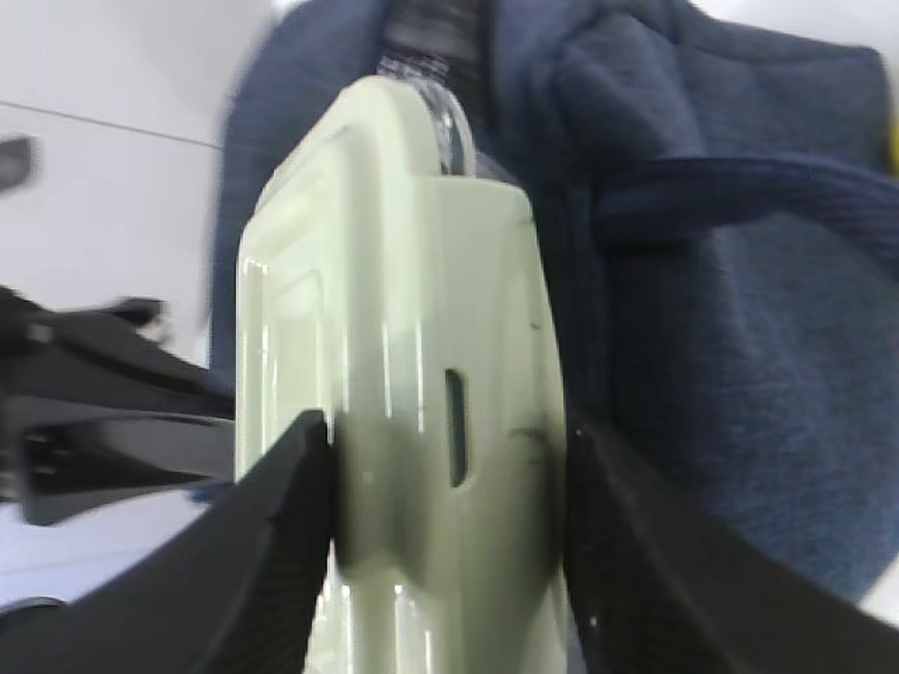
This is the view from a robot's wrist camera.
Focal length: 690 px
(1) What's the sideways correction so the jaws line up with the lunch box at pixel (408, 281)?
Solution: 0.2 inches left
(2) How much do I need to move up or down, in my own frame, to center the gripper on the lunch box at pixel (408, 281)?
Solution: 1.4 inches up
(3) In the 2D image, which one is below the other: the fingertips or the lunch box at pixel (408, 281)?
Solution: the fingertips
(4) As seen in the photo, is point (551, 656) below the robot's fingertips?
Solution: yes
